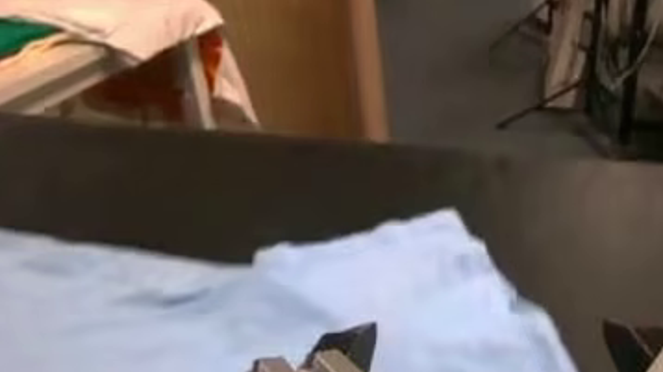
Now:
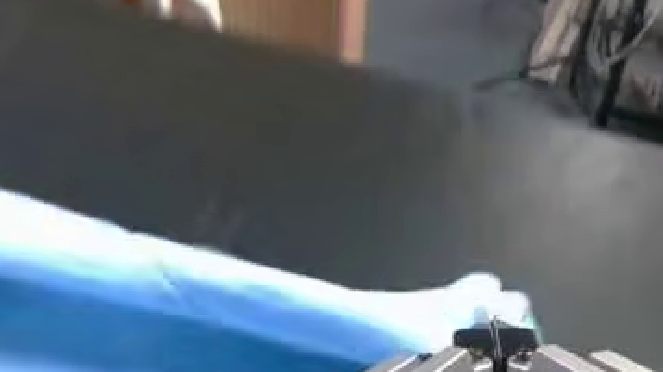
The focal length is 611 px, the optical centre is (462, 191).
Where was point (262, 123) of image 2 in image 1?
[322, 211]
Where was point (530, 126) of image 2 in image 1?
[550, 169]
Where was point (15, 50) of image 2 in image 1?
[111, 188]
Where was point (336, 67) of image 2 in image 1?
[373, 149]
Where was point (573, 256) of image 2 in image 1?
[605, 276]
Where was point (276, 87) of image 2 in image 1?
[327, 177]
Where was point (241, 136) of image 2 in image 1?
[308, 225]
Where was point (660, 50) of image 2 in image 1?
out of view
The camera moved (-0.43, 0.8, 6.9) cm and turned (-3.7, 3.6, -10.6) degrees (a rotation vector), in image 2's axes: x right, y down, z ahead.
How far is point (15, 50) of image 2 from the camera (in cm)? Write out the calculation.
Match in image 1: (111, 188)
Lens distortion: small
Without the rotation = (111, 188) rotated by (3.7, -3.6, 10.6) degrees = (67, 77)
Parallax in x = 67 - 15 = 52 px
Pixels from centre = 67 - 462 = -395 px
Depth = (focal length * move right - pixels from centre * move ahead) / parallax = (611 * (-0.43) - (-395) * 6.9) / 52 = (-262.73 - (-2725.5)) / 52 = 2462.77 / 52 = 47.4 cm
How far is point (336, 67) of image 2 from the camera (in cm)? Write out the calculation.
Match in image 1: (373, 149)
Lens distortion: small
Without the rotation = (373, 149) rotated by (3.7, -3.6, 10.6) degrees = (346, 89)
Parallax in y = 89 - 67 = 22 px
Pixels from centre = 89 - 191 = -102 px
Depth = (focal length * move down - pixels from centre * move ahead) / parallax = (611 * 0.8 - (-102) * 6.9) / 22 = (488.8 - (-703.8)) / 22 = 1192.6 / 22 = 54.2 cm
